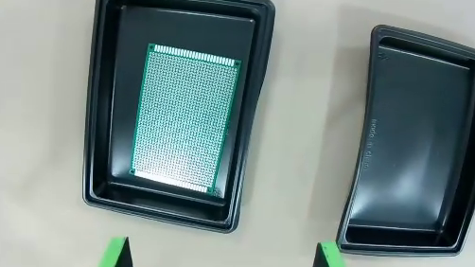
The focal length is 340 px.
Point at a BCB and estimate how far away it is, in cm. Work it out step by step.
Position in the image: (184, 119)
Edge pixels: (169, 184), (195, 51)
Size in the image = √((195 - 169)² + (184 - 51)²) = 136 px
True size ≈ 12.0 cm
Depth = focal length · true size / size in the image = 340 · 12.0 / 136 = 30.0 cm
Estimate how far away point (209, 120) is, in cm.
28.5
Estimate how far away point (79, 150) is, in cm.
30.8
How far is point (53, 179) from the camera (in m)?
0.321
